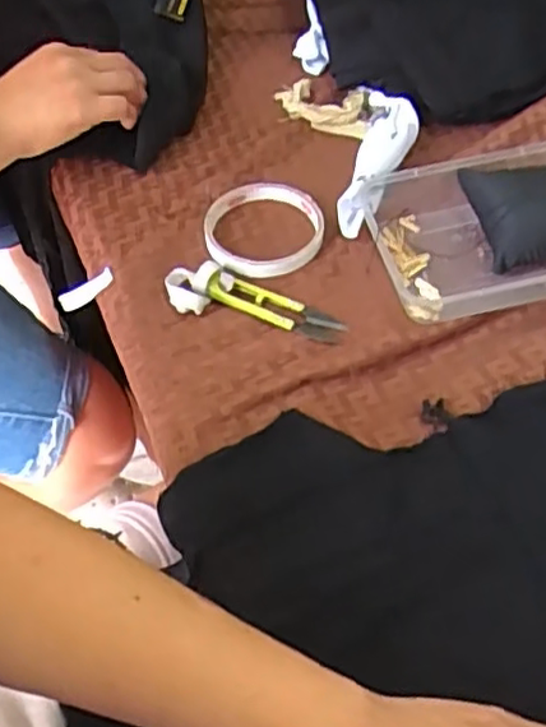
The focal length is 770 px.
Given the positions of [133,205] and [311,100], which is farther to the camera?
[311,100]

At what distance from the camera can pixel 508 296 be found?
20.12 inches

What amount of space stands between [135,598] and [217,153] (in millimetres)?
383

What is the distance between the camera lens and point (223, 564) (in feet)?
1.395

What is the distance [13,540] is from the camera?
32.7 cm

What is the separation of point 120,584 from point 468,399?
0.842ft

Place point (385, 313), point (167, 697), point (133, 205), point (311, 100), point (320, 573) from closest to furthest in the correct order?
point (167, 697)
point (320, 573)
point (385, 313)
point (133, 205)
point (311, 100)

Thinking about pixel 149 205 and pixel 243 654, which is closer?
pixel 243 654

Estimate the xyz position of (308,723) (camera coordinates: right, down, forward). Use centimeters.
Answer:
(1.5, 15.5, 34.1)

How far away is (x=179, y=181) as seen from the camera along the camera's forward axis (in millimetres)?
592

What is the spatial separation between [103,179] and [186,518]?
0.290m

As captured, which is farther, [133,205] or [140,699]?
[133,205]

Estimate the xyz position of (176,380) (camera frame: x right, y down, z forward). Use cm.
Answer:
(-6.1, 1.1, 48.8)

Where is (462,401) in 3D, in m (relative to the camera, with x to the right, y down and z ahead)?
(0.119, 0.023, 0.493)

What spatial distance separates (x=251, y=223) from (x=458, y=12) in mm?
248

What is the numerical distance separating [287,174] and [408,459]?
0.266m

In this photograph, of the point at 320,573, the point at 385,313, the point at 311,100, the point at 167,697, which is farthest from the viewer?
the point at 311,100

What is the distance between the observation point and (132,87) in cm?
56.9

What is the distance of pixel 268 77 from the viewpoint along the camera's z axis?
0.663 m

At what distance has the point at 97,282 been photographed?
0.538 m

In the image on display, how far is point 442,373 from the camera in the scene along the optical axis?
50.9 centimetres

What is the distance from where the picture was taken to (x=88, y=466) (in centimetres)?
74.9

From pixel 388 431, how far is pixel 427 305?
0.091 metres
